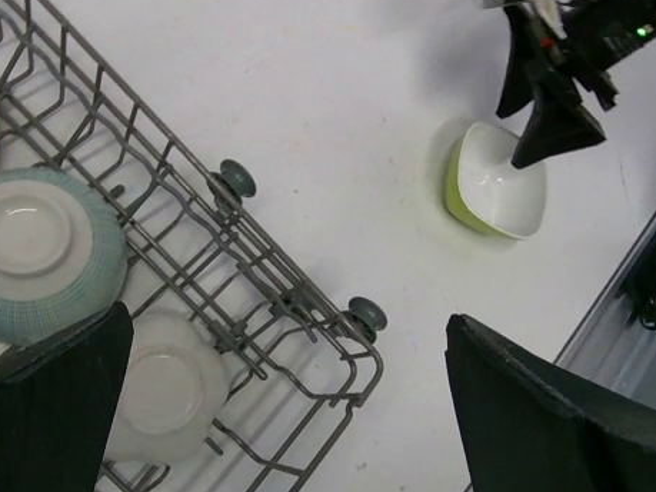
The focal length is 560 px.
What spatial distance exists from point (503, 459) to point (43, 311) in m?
0.283

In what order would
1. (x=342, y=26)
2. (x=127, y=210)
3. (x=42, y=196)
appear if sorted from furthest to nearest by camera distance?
(x=342, y=26)
(x=127, y=210)
(x=42, y=196)

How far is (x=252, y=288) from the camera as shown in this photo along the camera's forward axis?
426 millimetres

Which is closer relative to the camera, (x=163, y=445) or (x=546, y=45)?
(x=163, y=445)

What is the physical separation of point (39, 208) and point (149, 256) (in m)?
0.097

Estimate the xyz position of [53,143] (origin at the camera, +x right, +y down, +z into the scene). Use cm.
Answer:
(-19.1, -7.1, 38.3)

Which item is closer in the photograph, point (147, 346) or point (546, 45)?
point (147, 346)

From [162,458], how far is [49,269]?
0.132 m

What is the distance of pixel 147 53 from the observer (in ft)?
1.433

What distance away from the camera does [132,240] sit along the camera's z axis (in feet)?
1.275

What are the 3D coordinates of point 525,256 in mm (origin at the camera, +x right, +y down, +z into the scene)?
(196, 11, 562)

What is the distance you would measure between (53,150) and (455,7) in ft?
1.449

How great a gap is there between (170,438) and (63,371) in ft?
0.790

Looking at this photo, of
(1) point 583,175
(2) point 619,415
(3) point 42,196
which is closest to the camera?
(2) point 619,415

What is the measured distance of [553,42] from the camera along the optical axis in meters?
0.421

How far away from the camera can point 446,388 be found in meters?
0.480

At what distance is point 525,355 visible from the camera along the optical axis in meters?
0.113

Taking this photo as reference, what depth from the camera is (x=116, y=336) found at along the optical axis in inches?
5.45

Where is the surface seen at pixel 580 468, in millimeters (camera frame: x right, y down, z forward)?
(34, 30, 76)

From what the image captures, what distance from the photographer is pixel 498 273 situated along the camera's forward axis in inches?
21.24

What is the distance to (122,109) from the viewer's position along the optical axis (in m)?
0.414

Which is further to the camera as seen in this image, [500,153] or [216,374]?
[500,153]

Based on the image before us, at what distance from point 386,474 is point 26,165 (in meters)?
0.349
